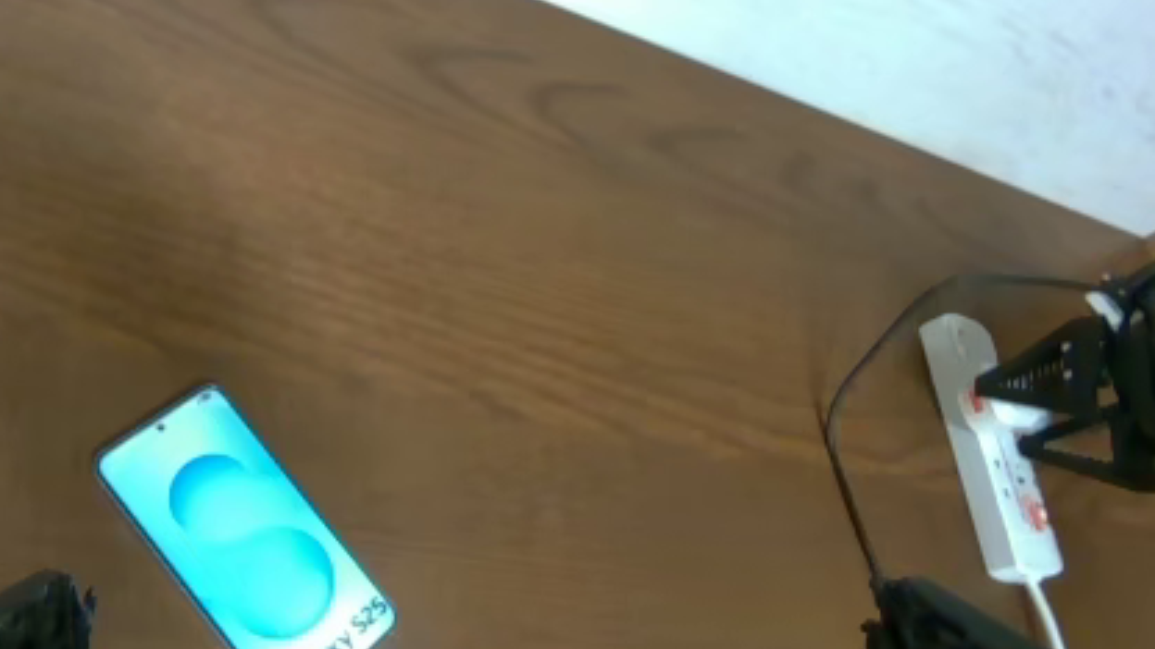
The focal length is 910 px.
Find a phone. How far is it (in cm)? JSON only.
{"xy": [220, 511], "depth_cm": 40.9}
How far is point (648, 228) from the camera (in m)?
0.636
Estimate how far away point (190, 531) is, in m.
0.400
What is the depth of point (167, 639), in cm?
38.4
